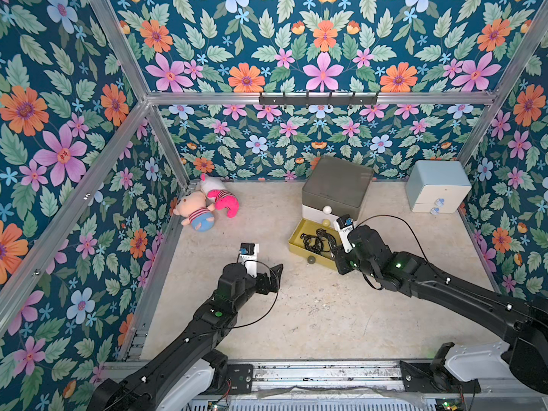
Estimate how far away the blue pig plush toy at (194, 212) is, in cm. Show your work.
Edges: (180, 223), (207, 201)
Actual size ≈ 12.5 cm
Apparent size = √((207 - 180)² + (223 - 201)²) = 35 px
Focal length ≈ 280 px
Distance from the camera = focal length · actual size / apparent size = 280 · 12.5 / 35 = 100.0 cm
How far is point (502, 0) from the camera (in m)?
0.751
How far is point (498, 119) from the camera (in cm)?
97.2
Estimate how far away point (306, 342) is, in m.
0.819
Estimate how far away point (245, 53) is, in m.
0.845
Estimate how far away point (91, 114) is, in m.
0.741
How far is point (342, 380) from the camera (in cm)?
76.4
